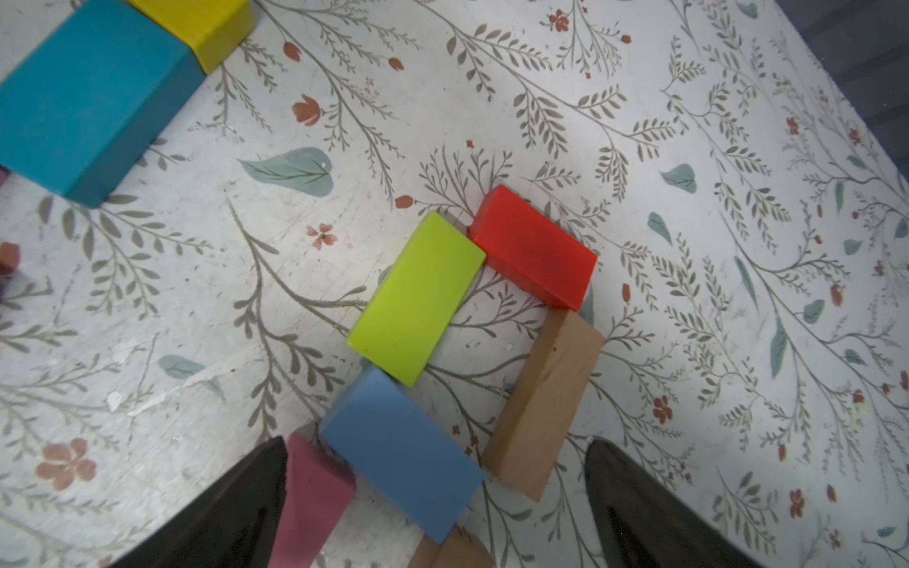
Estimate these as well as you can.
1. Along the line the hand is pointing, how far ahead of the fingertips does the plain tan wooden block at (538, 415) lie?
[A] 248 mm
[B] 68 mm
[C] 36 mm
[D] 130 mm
[C] 36 mm
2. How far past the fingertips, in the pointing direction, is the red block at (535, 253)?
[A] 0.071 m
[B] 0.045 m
[A] 0.071 m
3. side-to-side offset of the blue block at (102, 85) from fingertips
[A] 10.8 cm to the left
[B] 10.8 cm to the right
[A] 10.8 cm to the left
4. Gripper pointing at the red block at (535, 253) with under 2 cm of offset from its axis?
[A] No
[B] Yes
[A] No
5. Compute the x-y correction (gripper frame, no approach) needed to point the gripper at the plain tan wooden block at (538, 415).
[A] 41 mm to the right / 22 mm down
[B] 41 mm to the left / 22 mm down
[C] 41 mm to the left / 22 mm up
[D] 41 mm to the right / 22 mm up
[A] 41 mm to the right / 22 mm down
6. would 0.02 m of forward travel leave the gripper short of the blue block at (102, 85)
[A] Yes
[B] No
[A] Yes
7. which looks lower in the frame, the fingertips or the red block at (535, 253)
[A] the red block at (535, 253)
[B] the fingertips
[B] the fingertips
